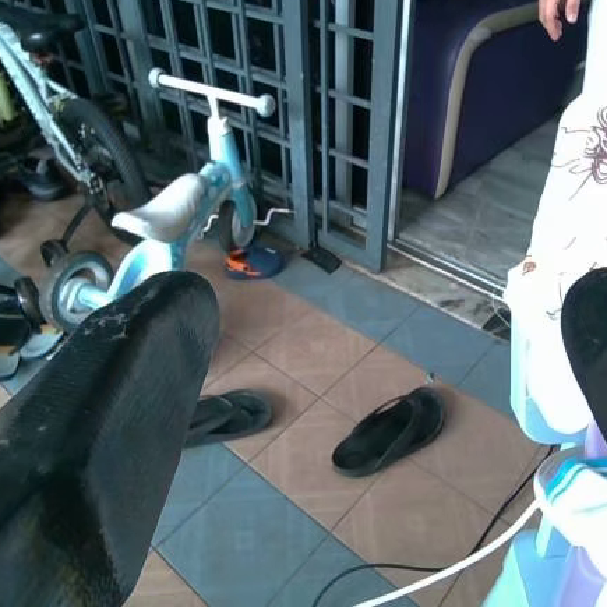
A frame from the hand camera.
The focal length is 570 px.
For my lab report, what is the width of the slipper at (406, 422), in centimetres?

The slipper at (406, 422): about 8.9 centimetres.

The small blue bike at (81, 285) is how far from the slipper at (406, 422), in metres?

The distance is about 0.712 metres.

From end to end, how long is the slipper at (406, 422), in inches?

It's 8.7 inches long.

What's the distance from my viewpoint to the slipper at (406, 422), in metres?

0.984 metres, roughly.

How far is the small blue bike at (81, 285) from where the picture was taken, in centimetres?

Looks like 115.7 centimetres.

